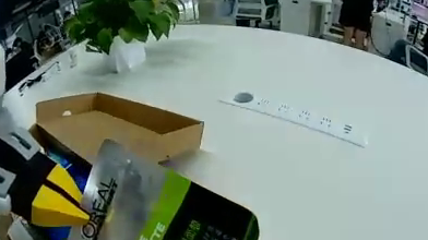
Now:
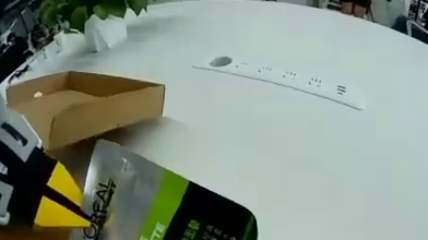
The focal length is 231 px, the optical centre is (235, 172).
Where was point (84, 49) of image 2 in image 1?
[103, 68]
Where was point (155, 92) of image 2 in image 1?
[196, 128]
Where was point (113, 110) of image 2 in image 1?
[165, 145]
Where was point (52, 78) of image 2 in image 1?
[81, 98]
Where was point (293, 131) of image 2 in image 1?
[310, 167]
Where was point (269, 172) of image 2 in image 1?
[292, 202]
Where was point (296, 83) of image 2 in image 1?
[310, 122]
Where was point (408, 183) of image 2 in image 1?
[401, 209]
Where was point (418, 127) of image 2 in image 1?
[412, 160]
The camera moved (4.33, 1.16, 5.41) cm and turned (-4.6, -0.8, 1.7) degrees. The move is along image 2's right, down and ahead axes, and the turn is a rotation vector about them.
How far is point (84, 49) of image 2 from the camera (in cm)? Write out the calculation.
In image 1: (103, 68)
Lens distortion: too large to triangulate
Depth by eye ~ 61.6 cm
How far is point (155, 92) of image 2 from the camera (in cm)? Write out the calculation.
In image 1: (196, 128)
Lens distortion: too large to triangulate
Depth by eye ~ 24.6 cm
